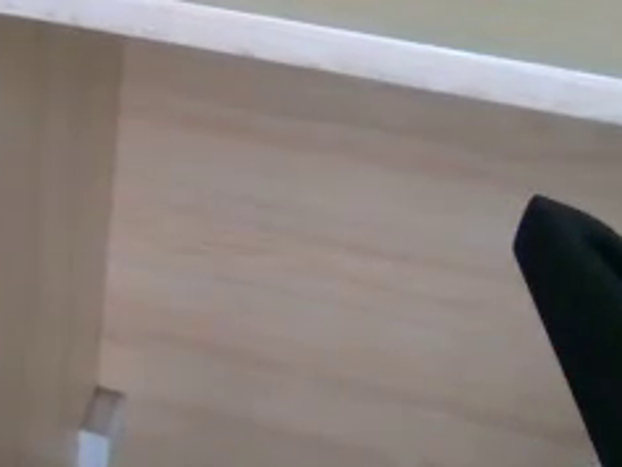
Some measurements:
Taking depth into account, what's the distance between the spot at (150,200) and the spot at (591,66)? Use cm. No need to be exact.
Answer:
63 centimeters
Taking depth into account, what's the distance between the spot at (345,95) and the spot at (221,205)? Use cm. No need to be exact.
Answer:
18 centimeters
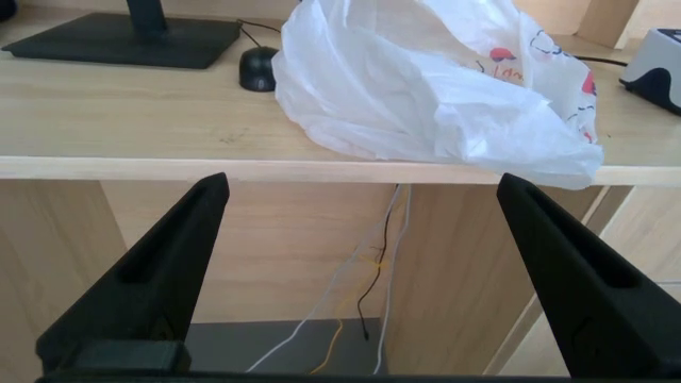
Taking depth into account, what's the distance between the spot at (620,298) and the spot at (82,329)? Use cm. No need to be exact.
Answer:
11 centimeters
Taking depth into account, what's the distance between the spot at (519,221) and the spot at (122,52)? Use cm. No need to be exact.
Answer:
47 centimeters
